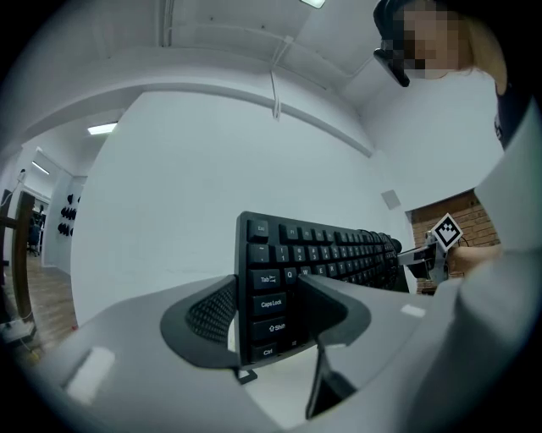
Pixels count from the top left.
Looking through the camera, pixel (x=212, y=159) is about fifty-four centimetres away.
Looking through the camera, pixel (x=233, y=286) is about nine centimetres away.
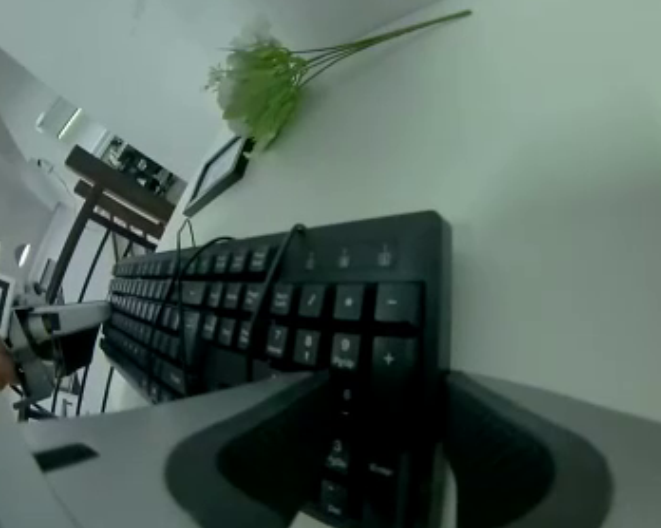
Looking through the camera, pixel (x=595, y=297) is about eight centimetres away.
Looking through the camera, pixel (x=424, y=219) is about eleven centimetres away.
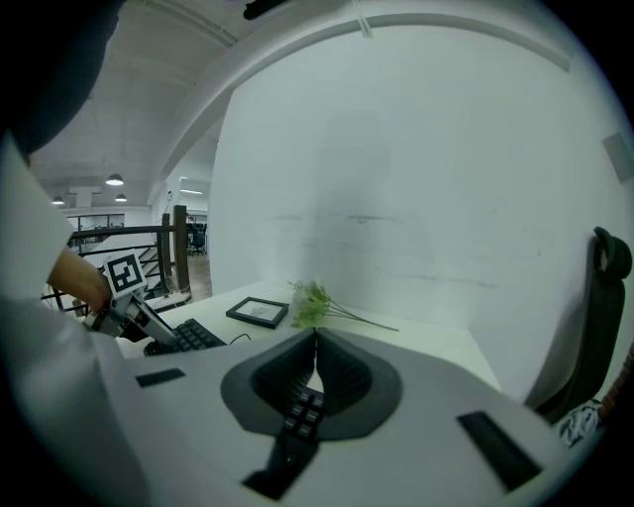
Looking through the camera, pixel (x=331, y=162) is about forty-six centimetres away.
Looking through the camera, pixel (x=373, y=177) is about forty centimetres away.
